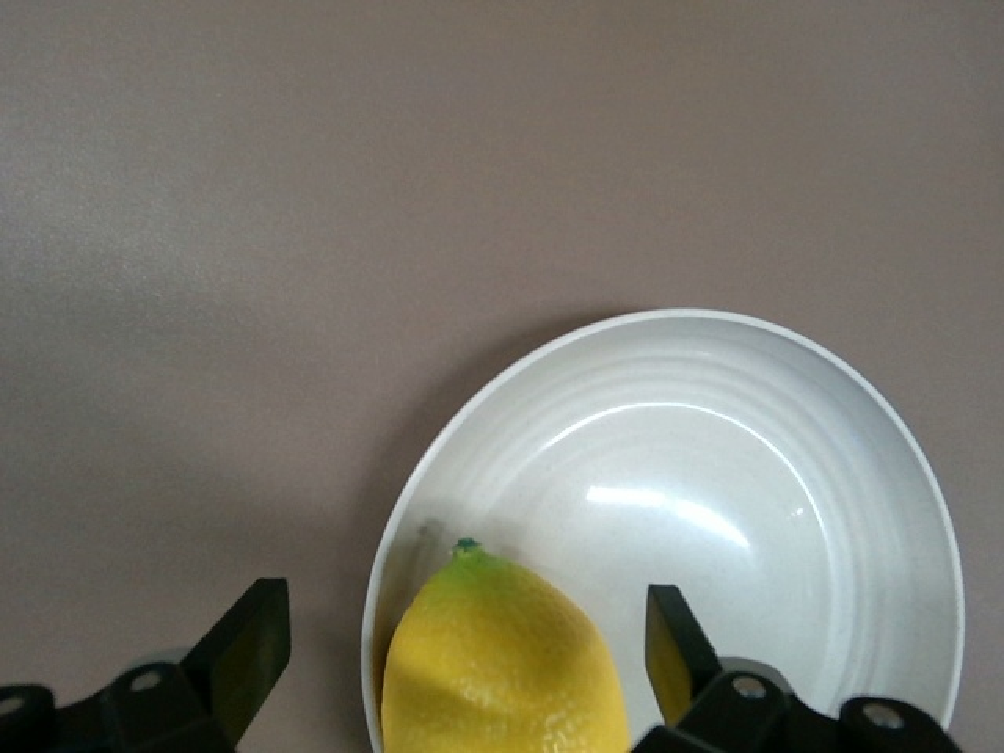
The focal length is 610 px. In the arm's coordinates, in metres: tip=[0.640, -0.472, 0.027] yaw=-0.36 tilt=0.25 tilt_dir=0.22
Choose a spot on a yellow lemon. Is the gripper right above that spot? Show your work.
Yellow lemon: pixel (502, 669)
Where the gripper would land: (468, 613)
Gap right in the image ~ 0.004 m
Gap up in the image ~ -0.004 m
Image right, in the arm's axes = (cos(yaw), sin(yaw)) = (cos(-0.36), sin(-0.36)) = (0.936, -0.352)
Image up, in the arm's axes = (-sin(yaw), cos(yaw)) = (0.352, 0.936)
Move = gap right * image right + gap up * image up = 0.004 * (0.936, -0.352) + (-0.004) * (0.352, 0.936) = (0.002, -0.005) m
Goal = tip + move = (0.640, -0.472) + (0.002, -0.005) = (0.642, -0.477) m
Distance to move = sqrt(0.002**2 + (-0.005)**2) = 0.005 m
Lined up (within 0.02 m)? 0.005 < 0.02, so yes
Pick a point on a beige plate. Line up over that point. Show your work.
Beige plate: pixel (738, 471)
Where the gripper would land: (468, 613)
Gap right in the image ~ 0.095 m
Gap up in the image ~ 0.032 m
Image right, in the arm's axes = (cos(yaw), sin(yaw)) = (cos(-0.36), sin(-0.36)) = (0.936, -0.352)
Image up, in the arm's axes = (-sin(yaw), cos(yaw)) = (0.352, 0.936)
Move = gap right * image right + gap up * image up = 0.095 * (0.936, -0.352) + 0.032 * (0.352, 0.936) = (0.100, -0.003) m
Goal = tip + move = (0.640, -0.472) + (0.100, -0.003) = (0.740, -0.475) m
Distance to move = sqrt(0.100**2 + (-0.003)**2) = 0.100 m
Lined up before the move (within 0.02 m)? 0.100 >= 0.02, so no
